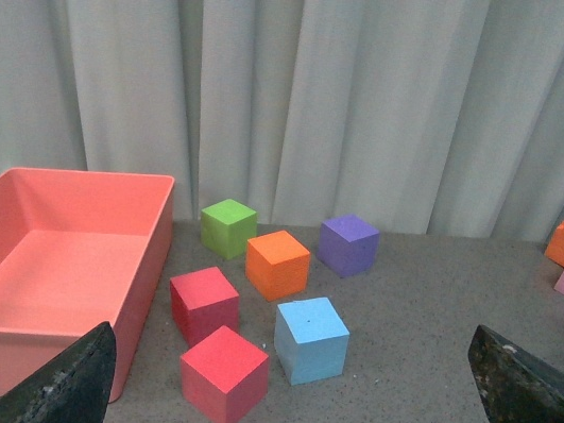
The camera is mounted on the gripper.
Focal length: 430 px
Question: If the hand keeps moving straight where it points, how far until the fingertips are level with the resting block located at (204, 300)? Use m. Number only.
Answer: 0.294

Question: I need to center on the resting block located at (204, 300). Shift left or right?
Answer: left

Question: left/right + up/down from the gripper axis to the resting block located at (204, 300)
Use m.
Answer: left 0.058, then down 0.196

